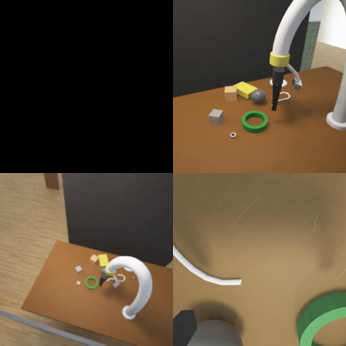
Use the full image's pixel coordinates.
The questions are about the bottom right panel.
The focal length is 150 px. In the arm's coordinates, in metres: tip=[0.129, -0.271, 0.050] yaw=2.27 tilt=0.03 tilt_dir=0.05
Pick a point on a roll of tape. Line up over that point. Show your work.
Roll of tape: pixel (331, 312)
Where the gripper would land: (273, 277)
Offset right in the image ~ 0.057 m
Offset up in the image ~ -0.027 m
Image right, in the arm's axes = (cos(yaw), sin(yaw)) = (cos(2.27), sin(2.27)) = (-0.644, 0.765)
Image up, in the arm's axes = (-sin(yaw), cos(yaw)) = (-0.765, -0.644)
Move = offset right * image right + offset up * image up = 0.057 * (-0.644, 0.765) + (-0.027) * (-0.765, -0.644) = (-0.016, 0.061) m
Goal = tip + move = (0.129, -0.271) + (-0.016, 0.061) = (0.113, -0.210) m
Length of the move = sqrt((-0.016)**2 + 0.061**2) = 0.063 m
Already lined up (within 0.02 m)? 0.063 >= 0.02, so no
